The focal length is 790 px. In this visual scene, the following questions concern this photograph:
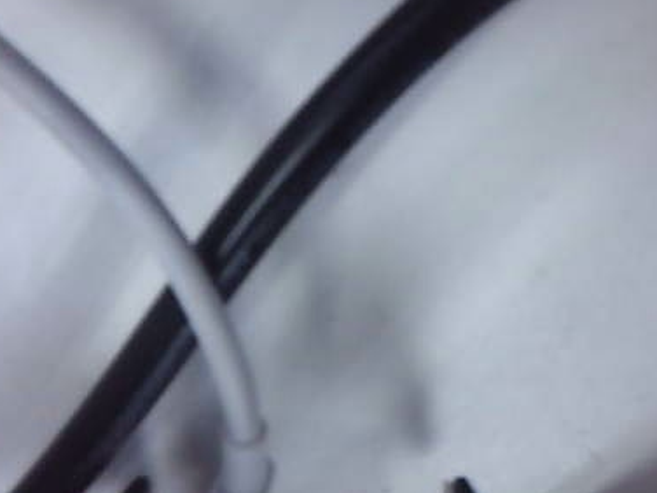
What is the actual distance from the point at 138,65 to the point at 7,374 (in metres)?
0.045

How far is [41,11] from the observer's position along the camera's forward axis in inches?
3.60

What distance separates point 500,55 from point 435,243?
2.6cm

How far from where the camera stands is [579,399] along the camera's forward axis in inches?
4.51

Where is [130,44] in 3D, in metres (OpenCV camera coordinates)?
(-0.023, -0.024, 0.093)

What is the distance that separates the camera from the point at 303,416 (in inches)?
4.48

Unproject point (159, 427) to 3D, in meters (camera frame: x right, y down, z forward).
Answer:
(-0.023, 0.024, 0.112)

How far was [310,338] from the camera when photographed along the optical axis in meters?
0.109

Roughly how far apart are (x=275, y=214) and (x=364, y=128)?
1.3cm

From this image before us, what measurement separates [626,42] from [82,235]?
0.235 feet

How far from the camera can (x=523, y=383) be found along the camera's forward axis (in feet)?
0.371

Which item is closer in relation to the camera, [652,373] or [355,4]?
[355,4]

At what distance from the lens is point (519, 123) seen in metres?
0.098

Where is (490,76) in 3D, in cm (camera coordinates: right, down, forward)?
(2.0, -2.1, 9.6)

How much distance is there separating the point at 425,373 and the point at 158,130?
0.049 m

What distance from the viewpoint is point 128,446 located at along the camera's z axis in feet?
0.370

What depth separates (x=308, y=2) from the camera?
92 mm

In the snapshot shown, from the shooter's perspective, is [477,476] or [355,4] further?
[477,476]

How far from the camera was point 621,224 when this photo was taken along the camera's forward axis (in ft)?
0.342

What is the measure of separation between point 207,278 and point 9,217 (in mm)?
30

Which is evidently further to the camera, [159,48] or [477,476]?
[477,476]
